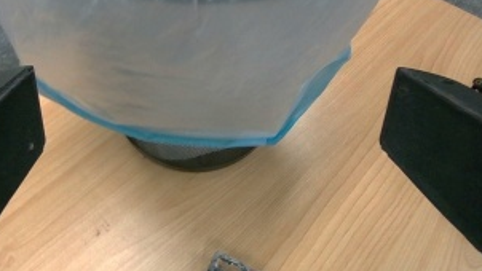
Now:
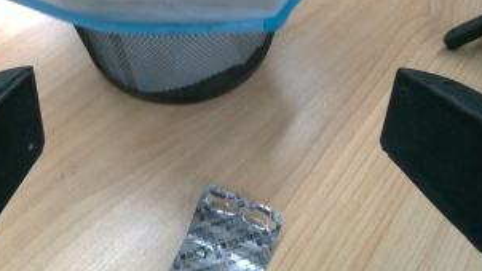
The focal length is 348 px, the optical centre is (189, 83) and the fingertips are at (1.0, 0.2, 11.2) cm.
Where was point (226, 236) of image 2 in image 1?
out of view
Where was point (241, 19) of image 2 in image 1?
[247, 138]
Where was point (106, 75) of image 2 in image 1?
[133, 143]
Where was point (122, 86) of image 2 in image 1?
[146, 153]
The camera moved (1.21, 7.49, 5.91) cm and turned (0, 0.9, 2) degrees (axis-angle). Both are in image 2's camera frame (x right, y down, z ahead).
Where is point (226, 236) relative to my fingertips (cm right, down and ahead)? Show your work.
In image 1: out of view, so can't triangulate
Depth: about 23.8 cm
Right of the camera = (x - centre x) * depth / focal length = (226 - 189) * 23.8 / 348 = 2.5 cm
Down from the camera = (y - centre y) * depth / focal length = (236 - 83) * 23.8 / 348 = 10.5 cm
From the fingertips = (right, down, depth) - fingertips = (2.5, 10.5, 23.8) - (1.0, 0.2, 11.2) = (1.5, 10.3, 12.6) cm
Would closing now pinch that exact spot? no
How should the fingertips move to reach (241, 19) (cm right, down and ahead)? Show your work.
In image 1: (247, 138)
Lens distortion: small
Corrected for the turn = (247, 138) rotated by (0, -0.9, -2) degrees = (243, 136)
Shift in y = 136 - 19 = 117 px
Pixels from centre = 136 - 83 = 53 px
Depth = (focal length * move down - pixels from centre * move ahead) / shift = (348 * 7.49 - 53 * 5.91) / 117 = (2606.52 - 313.23) / 117 = 2293.29 / 117 = 19.6 cm
Right of the camera = (x - centre x) * depth / focal length = (241 - 189) * 19.6 / 348 = 2.9 cm
Down from the camera = (y - centre y) * depth / focal length = (19 - 83) * 19.6 / 348 = -3.6 cm
From the fingertips = (right, down, depth) - fingertips = (2.9, -3.6, 19.6) - (1.0, 0.2, 11.2) = (1.9, -3.8, 8.4) cm
Would closing now pinch that exact spot? no
